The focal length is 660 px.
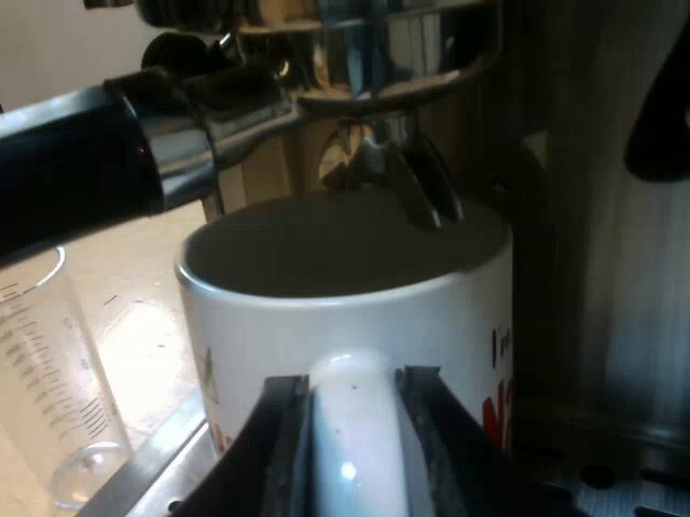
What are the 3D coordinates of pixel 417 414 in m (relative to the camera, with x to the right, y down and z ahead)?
(0.009, 0.021, 0.096)

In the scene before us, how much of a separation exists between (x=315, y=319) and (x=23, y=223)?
0.053 m

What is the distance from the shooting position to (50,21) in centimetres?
123.0

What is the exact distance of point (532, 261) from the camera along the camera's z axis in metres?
0.204

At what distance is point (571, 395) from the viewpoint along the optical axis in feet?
0.735

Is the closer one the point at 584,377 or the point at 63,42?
the point at 584,377

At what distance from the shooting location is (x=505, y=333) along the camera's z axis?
0.504 ft

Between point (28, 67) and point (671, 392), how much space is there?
140.9 cm

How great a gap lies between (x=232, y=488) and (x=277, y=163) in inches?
6.35

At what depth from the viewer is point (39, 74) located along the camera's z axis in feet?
4.321

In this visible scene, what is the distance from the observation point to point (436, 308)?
5.09 inches

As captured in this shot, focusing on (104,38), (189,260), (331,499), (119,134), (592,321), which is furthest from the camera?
(104,38)

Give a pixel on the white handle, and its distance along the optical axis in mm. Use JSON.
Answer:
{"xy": [347, 420], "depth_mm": 103}

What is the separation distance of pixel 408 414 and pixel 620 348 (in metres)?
0.127

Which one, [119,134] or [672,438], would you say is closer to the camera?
[119,134]

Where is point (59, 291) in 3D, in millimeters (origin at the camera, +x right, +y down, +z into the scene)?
(-113, 8, 255)

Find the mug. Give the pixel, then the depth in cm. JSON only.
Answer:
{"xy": [345, 291], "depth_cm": 13.0}

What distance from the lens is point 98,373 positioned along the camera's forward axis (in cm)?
28.7

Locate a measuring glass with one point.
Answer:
[49, 366]

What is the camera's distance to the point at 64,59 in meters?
1.269
